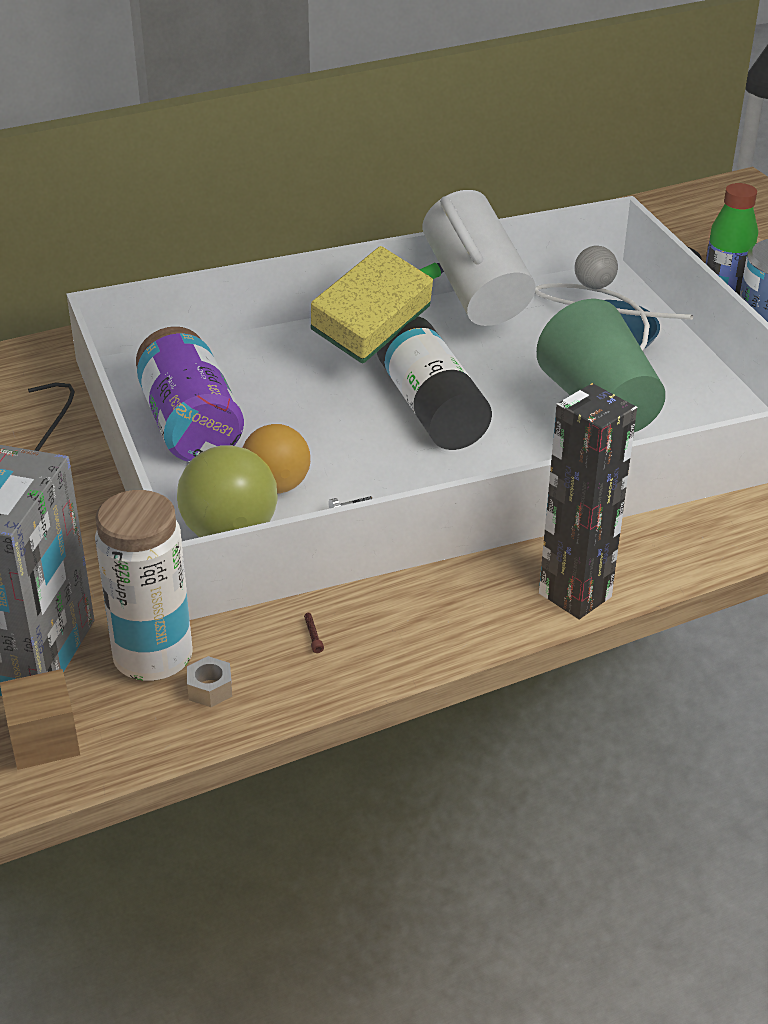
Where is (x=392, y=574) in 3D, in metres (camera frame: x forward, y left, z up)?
(1.224, -0.007, -0.051)

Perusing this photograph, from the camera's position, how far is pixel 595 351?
126.5 centimetres

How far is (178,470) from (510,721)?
961 millimetres

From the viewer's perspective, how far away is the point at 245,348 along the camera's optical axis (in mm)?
1482

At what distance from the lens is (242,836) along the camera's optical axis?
198.6 centimetres

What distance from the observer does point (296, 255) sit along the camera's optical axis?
1.482 m

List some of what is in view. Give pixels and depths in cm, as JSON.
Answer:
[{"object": "bolt", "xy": [316, 642], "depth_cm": 114.8}, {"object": "sponge", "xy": [371, 304], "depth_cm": 137.3}]

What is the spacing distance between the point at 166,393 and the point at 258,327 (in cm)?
22.7

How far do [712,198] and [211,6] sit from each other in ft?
4.569

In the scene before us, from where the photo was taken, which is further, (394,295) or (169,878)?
(169,878)

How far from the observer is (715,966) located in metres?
1.834

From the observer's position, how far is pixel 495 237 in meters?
1.417

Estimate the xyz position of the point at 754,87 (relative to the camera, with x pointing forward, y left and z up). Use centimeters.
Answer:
(279.5, -68.9, 79.0)

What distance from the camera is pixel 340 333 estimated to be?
1.370m

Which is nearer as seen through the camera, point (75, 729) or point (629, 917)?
point (75, 729)

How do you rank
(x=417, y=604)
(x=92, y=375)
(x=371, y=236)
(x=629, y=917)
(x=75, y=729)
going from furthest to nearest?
(x=629, y=917)
(x=371, y=236)
(x=92, y=375)
(x=417, y=604)
(x=75, y=729)

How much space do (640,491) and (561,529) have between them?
0.151 metres

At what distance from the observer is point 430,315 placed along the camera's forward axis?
1.533 meters
